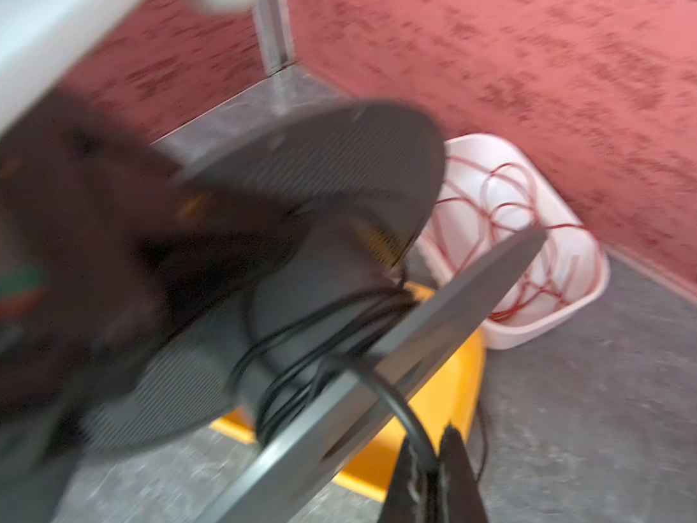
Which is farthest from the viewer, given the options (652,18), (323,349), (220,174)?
(652,18)

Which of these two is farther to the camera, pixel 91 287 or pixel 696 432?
pixel 696 432

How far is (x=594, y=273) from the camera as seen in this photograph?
1.306ft

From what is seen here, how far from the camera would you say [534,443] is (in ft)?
1.28

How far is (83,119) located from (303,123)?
51 millimetres

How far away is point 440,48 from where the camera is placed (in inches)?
20.34

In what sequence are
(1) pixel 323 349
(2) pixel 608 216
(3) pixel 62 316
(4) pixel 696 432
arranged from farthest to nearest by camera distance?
(2) pixel 608 216
(4) pixel 696 432
(1) pixel 323 349
(3) pixel 62 316

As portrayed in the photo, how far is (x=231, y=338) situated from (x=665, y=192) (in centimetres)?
46.6

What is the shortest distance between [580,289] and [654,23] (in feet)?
0.80

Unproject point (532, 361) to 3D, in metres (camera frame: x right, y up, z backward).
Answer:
(0.190, -0.096, -0.428)

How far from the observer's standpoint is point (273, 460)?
0.10 m

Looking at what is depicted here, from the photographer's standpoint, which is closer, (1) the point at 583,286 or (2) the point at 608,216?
(1) the point at 583,286

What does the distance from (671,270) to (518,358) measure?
0.23 metres

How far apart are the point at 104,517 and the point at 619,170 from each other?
0.57 meters

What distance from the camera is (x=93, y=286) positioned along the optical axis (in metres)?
0.08

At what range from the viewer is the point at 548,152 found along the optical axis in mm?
493

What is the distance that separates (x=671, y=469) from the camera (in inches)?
14.35

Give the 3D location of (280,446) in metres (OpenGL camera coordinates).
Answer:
(-0.013, -0.035, -0.098)

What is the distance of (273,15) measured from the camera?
27.65 inches

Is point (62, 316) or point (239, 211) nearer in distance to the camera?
point (62, 316)

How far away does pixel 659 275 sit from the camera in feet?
1.53

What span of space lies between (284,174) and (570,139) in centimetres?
44.1

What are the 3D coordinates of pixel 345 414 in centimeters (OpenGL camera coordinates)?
(0.1, -3.4, -11.1)
